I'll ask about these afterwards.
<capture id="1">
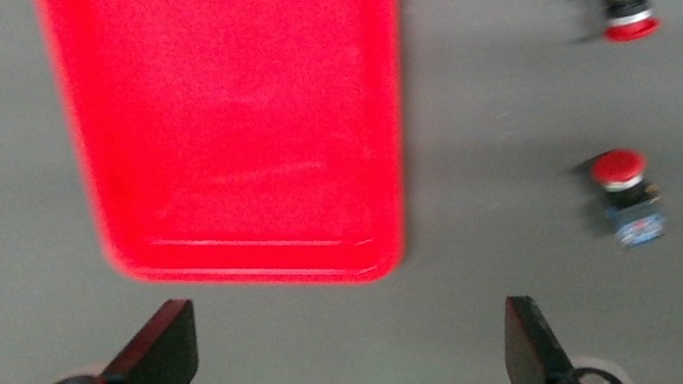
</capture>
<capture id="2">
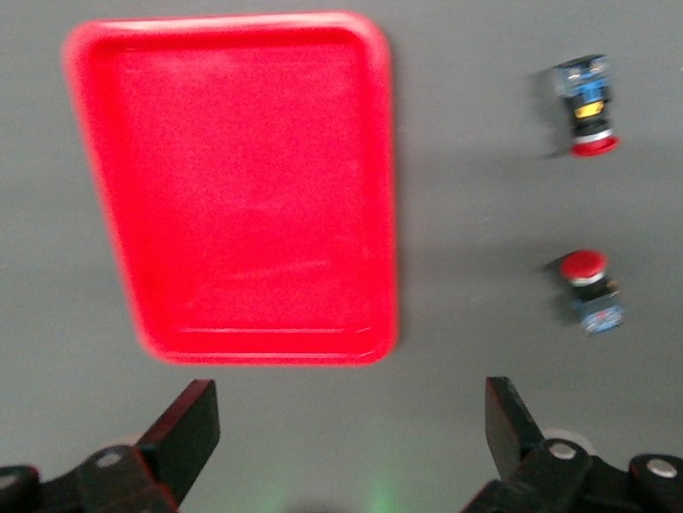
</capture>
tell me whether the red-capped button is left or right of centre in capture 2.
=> right
